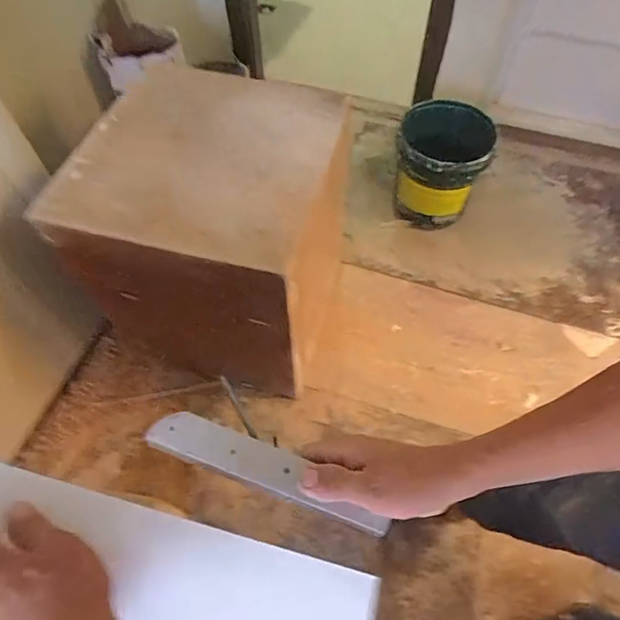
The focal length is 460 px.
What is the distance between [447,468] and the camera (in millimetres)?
373

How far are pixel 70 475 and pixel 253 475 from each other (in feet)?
3.178

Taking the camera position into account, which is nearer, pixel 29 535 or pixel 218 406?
pixel 29 535

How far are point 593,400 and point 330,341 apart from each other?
1007 millimetres

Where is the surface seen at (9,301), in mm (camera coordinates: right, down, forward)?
(-785, -24, 1218)

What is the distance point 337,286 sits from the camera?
1.441 m

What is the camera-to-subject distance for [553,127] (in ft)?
5.651

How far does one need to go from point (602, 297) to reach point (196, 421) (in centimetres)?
146.9

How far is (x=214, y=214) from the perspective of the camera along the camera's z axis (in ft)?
2.816

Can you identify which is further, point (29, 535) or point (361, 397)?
point (361, 397)

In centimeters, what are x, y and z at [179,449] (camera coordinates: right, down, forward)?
(-10.7, 11.4, 38.3)

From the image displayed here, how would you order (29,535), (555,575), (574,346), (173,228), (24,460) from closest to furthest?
(29,535), (173,228), (555,575), (24,460), (574,346)

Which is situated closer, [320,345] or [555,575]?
[555,575]

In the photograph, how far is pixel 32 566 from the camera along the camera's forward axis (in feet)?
1.038

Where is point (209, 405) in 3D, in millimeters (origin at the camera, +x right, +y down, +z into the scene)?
(-274, 261, 1277)

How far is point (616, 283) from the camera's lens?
146.0cm

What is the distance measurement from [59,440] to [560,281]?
154.0cm

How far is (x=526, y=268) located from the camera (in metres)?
1.471

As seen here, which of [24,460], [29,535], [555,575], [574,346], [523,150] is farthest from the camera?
[523,150]

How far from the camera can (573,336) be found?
136.0 centimetres

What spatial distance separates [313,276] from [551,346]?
749 millimetres

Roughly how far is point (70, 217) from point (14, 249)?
16.48 inches

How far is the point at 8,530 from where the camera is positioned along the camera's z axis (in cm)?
34.5
